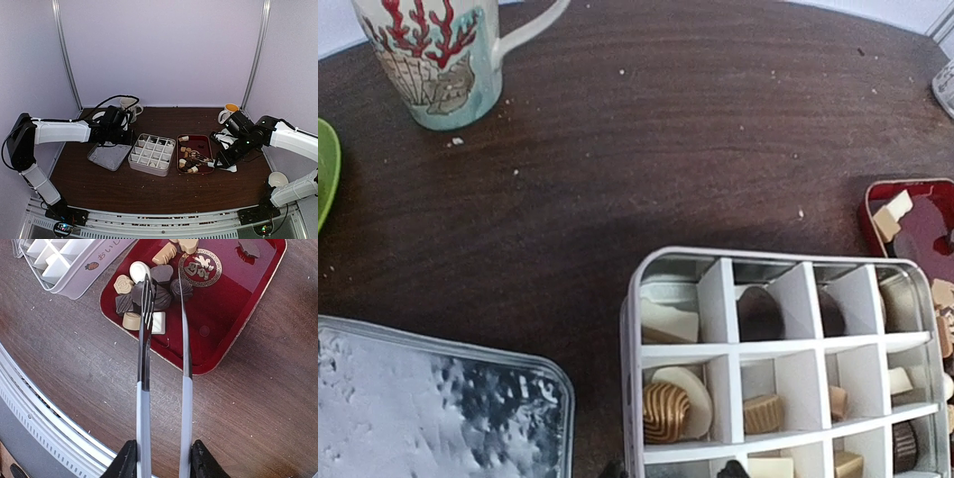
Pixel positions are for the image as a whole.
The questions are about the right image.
1. The silver lid at pixel (414, 437) sits on which side of the fingers, left or right?
left
2. is the gripper right of the coral-patterned mug at pixel (430, 55)
(Y/N)
Y
3. how far forward along the tool axis is the silver lid at pixel (414, 437) relative to the finger tips
Report lengths in meters.
0.05 meters
